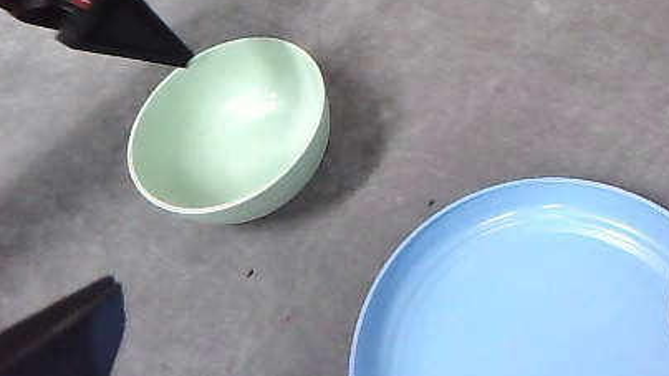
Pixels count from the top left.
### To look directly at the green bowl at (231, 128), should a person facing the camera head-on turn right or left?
right

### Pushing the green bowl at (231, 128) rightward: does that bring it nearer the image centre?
yes

